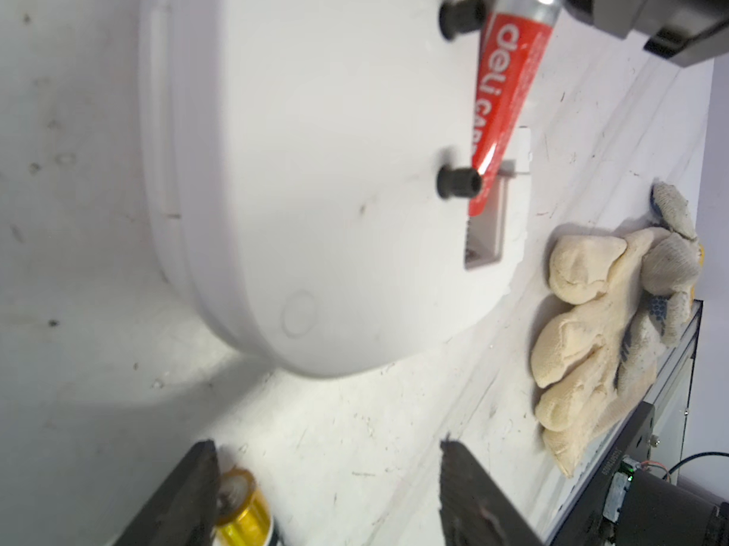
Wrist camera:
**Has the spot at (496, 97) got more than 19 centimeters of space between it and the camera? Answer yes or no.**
no

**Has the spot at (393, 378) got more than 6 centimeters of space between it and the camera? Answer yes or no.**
yes

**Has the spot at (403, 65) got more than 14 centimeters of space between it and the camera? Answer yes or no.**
no

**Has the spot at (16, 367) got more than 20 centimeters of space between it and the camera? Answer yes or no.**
no

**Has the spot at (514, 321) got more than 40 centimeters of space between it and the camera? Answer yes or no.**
no

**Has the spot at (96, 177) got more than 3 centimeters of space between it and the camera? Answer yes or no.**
yes

